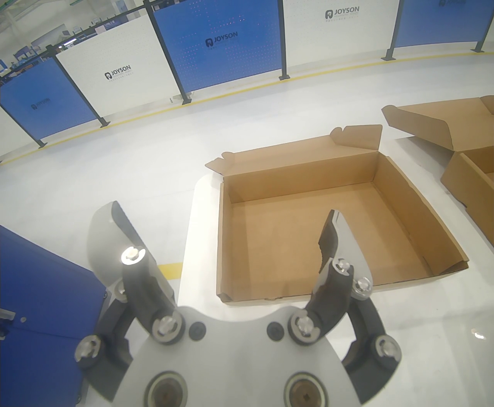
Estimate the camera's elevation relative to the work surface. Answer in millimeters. 313 mm
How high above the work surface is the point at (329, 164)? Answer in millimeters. 50 mm
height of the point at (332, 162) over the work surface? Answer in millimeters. 52 mm
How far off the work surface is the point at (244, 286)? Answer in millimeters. 0 mm
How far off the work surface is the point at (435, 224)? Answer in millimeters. 58 mm
